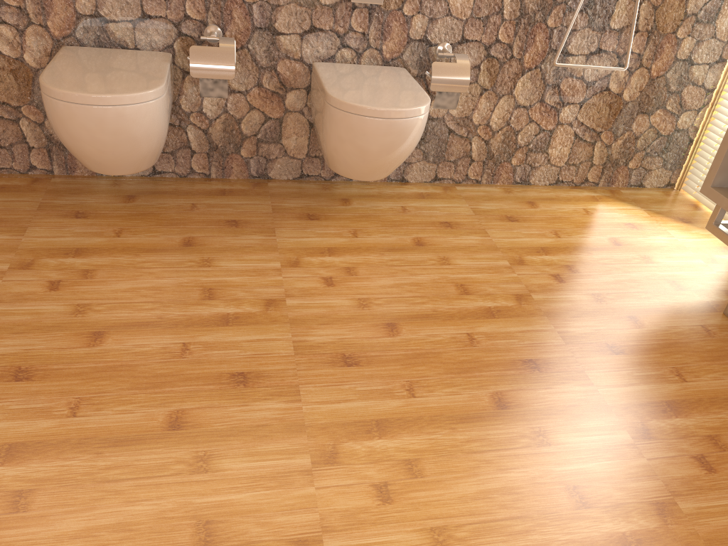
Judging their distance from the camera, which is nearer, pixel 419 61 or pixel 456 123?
pixel 419 61

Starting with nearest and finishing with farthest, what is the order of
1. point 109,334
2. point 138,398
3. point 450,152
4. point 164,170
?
point 138,398 → point 109,334 → point 164,170 → point 450,152

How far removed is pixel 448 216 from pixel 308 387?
117 cm

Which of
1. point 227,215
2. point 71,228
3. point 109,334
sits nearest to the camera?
point 109,334

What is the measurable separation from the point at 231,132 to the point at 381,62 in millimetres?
649

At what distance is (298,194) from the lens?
2.58 m

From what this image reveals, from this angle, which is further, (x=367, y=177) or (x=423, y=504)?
(x=367, y=177)

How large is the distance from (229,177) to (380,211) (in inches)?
25.2

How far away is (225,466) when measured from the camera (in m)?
1.41

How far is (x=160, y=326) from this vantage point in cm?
179

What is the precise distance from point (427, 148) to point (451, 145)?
10 centimetres

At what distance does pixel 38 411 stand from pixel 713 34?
2857 millimetres

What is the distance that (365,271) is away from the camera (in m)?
2.15

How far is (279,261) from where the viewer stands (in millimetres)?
2140

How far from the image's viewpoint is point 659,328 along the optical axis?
2.06m

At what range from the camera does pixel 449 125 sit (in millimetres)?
2656

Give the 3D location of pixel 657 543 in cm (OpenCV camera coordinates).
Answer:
(64, 59, 137)

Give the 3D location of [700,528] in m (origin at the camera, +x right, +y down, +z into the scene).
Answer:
(0.76, 0.57, 1.42)

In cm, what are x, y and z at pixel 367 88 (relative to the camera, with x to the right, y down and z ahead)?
(1, -64, 219)

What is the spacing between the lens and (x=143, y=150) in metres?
2.06

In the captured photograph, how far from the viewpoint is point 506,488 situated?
145 cm

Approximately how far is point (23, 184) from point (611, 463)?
2.23 m

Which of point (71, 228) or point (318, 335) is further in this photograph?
point (71, 228)
